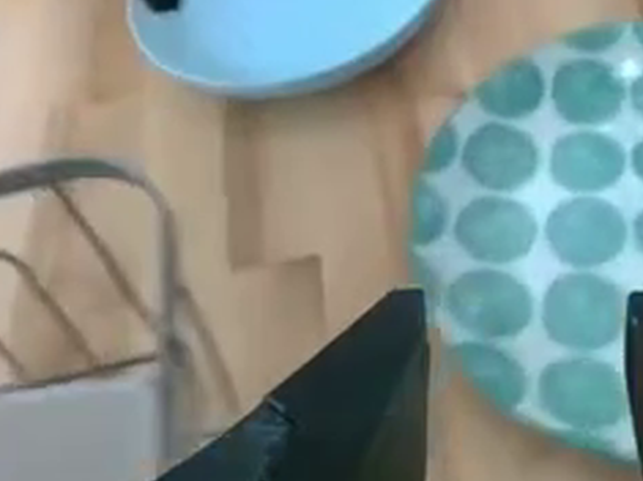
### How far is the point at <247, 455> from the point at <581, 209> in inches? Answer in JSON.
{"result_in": 12.7}

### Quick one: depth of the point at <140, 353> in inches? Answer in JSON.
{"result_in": 15.8}

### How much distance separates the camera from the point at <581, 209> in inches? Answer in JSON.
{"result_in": 14.4}

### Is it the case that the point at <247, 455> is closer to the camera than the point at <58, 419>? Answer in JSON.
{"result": true}

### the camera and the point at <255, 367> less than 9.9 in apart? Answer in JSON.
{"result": false}

